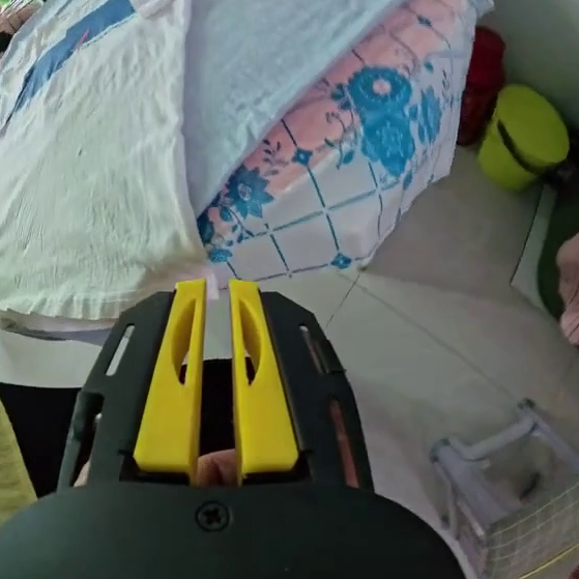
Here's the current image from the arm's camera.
**Please report the distance between the lens and the surface at 149,547.
(A) 3.4 centimeters
(B) 5.1 centimeters
(C) 7.7 centimeters
(D) 11.5 centimeters**
(A)

**Could you check which is nearer to the camera, the surface at 70,360 or the surface at 223,137?
(A) the surface at 70,360
(B) the surface at 223,137**
(B)

**Is the surface at 461,158 at a shallower depth than the surface at 382,195?
(A) Yes
(B) No**
(B)

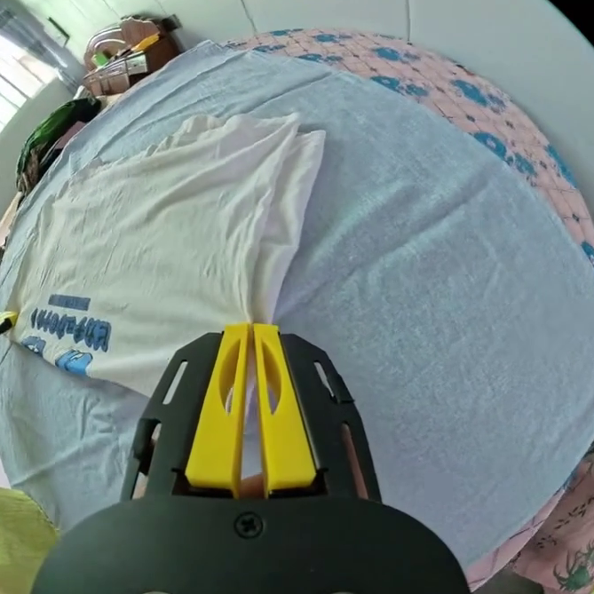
**Please report the distance between the lens and the surface at 163,146.
(A) 57.1 centimeters
(B) 33.9 centimeters
(C) 96.0 centimeters**
(B)

**Could you check which is nearer to the camera, the surface at 123,366 or the surface at 415,487?
(A) the surface at 415,487
(B) the surface at 123,366**
(A)

**Is the surface at 387,405 at a shallower depth than the surface at 352,485?
(A) No
(B) Yes**
(A)

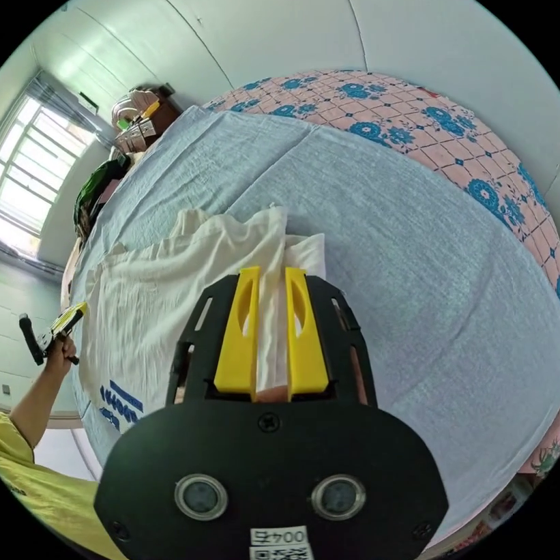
**Please report the distance between the lens and the surface at 330,383.
(A) 26.6 centimeters
(B) 6.1 centimeters
(C) 12.8 centimeters**
(B)

**Could you check which is nearer to the camera, the surface at 217,193 or the surface at 382,309?
(A) the surface at 382,309
(B) the surface at 217,193**
(A)

**Is the surface at 113,213 at a shallower depth than the surface at 387,379?
(A) No
(B) Yes**
(A)

